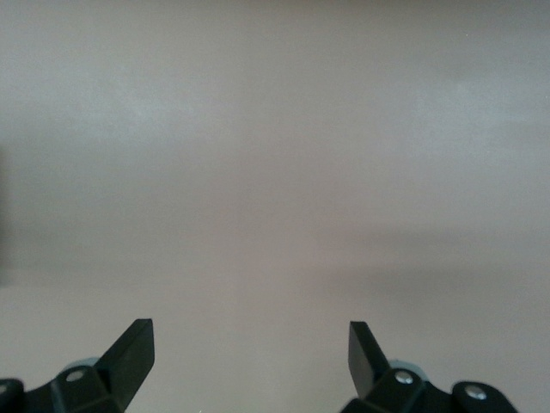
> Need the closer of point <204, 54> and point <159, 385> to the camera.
point <204, 54>
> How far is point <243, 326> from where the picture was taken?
around 60.7cm
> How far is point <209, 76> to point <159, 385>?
around 56.5cm
